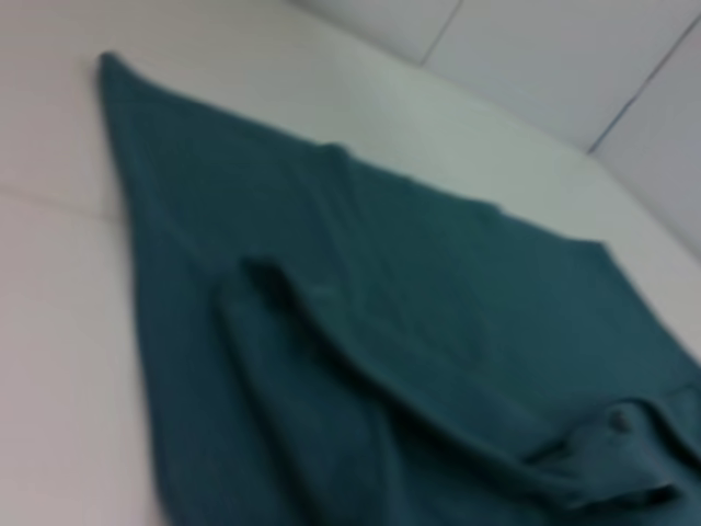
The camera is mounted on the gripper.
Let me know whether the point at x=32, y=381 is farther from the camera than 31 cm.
no

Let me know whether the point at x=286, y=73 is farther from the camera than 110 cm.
no

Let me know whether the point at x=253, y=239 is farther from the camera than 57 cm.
no

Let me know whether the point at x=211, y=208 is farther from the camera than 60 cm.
no

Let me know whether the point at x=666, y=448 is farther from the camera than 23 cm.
yes

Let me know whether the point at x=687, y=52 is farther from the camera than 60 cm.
yes

